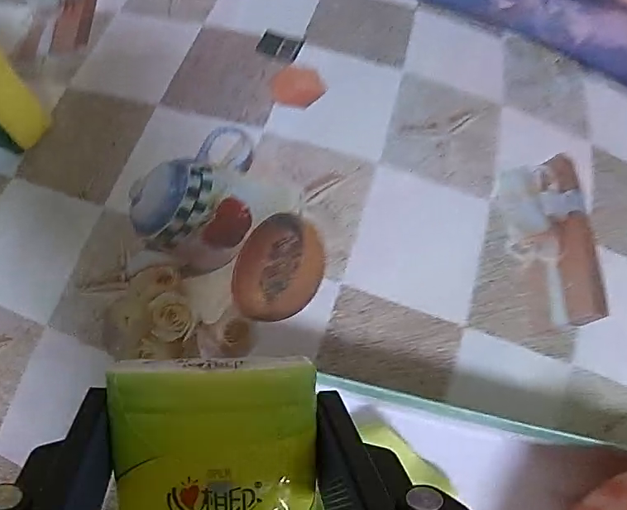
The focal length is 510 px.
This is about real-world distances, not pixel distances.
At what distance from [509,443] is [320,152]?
0.548 feet

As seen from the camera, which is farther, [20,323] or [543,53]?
[543,53]

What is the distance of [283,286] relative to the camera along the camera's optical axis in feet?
0.753

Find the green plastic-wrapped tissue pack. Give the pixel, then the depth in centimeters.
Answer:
(215,483), 9.5 centimeters

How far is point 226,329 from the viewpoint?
22.1cm

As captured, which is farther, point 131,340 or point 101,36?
point 101,36

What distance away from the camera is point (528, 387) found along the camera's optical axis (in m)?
0.220

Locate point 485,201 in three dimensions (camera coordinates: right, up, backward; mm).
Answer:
(90, 27, -253)

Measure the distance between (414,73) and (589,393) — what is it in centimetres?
19.7

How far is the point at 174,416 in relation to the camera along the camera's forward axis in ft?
0.314

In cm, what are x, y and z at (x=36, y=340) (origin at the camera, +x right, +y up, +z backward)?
(-12.9, -4.1, -21.1)

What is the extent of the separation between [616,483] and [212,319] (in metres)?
0.200

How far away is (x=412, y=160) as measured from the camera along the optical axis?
0.258 m

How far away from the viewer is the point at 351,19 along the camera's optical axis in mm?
295

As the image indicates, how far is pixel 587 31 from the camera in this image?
0.942ft

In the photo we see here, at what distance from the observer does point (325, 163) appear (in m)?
0.254

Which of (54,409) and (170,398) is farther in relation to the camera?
(54,409)

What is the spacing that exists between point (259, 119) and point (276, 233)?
0.067 metres
